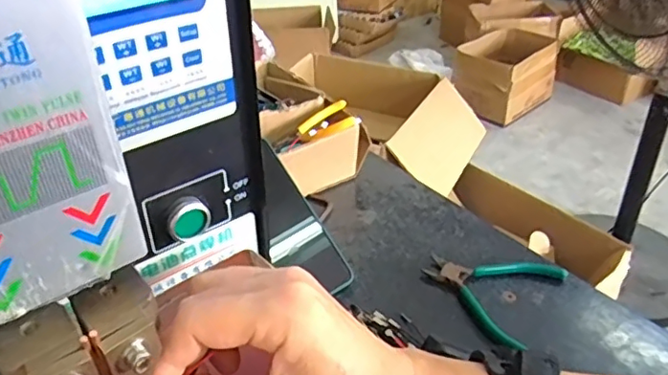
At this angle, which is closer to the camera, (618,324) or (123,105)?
(123,105)

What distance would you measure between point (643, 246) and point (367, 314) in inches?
61.13

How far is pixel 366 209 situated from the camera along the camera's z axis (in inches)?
24.89

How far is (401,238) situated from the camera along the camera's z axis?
59.0 centimetres

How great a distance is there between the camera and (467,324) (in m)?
0.502

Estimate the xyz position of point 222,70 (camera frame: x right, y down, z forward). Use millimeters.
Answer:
(-69, -73, 358)

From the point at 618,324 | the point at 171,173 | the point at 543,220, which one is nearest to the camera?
the point at 171,173

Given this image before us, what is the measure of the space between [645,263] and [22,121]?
5.925 ft

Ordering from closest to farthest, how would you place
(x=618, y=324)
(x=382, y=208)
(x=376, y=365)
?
(x=376, y=365) → (x=618, y=324) → (x=382, y=208)

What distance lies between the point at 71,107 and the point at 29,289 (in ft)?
0.220

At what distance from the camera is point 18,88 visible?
0.169 meters

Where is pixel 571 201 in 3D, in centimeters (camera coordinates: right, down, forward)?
(86.9, 5.1, 209.8)

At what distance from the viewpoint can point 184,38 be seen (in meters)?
0.332

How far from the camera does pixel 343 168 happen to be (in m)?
0.670

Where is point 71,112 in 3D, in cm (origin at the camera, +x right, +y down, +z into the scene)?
(-8.3, -2.4, 18.2)

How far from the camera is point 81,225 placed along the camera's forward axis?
0.663 feet

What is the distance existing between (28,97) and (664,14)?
1.140 meters

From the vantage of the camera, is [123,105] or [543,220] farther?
[543,220]

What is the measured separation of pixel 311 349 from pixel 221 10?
209 millimetres

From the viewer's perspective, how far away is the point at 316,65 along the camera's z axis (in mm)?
1519

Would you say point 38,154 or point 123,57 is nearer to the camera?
point 38,154

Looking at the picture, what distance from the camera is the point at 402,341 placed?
470mm

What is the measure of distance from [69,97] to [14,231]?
49mm
